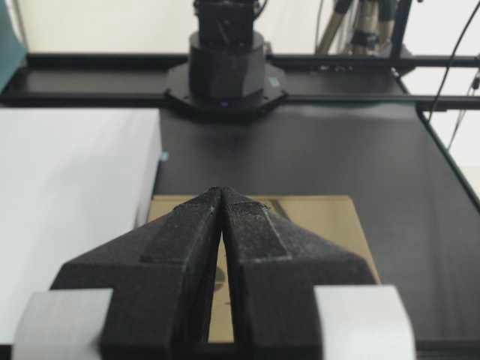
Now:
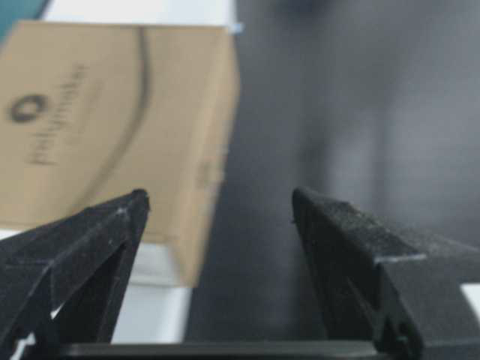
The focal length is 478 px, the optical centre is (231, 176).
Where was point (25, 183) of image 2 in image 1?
out of view
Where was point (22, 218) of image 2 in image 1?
out of view
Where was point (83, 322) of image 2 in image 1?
on the gripper
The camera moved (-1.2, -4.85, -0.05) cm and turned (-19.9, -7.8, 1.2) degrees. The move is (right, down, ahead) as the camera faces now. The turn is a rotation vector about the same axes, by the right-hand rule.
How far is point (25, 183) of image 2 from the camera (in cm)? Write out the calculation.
In image 1: out of view, so can't triangulate
Estimated depth ≈ 33.8 cm
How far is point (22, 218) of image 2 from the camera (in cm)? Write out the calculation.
In image 1: out of view, so can't triangulate
Estimated depth ≈ 32.1 cm
